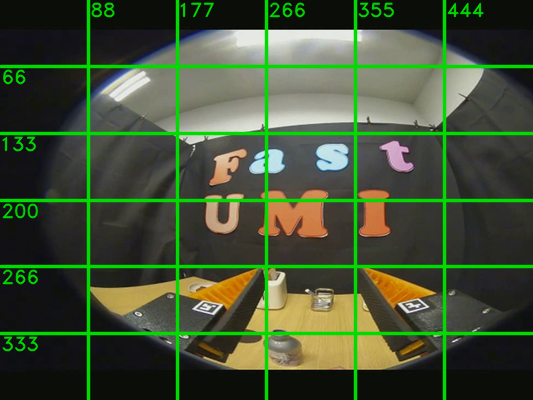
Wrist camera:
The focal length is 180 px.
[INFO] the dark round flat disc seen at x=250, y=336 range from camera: 40.5 centimeters
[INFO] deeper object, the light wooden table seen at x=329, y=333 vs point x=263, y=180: point x=263, y=180
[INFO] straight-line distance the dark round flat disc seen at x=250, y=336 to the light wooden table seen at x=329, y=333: 24.6 centimeters
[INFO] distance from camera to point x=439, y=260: 56.8 centimeters
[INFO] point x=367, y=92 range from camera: 155.2 centimeters
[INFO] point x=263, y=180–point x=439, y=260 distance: 114.9 centimeters
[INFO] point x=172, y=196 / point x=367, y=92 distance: 235.6 centimeters
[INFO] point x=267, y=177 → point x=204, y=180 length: 48.8 centimeters
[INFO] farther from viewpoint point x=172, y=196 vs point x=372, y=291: point x=172, y=196
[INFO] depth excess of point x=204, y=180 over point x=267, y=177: 18.6 centimeters
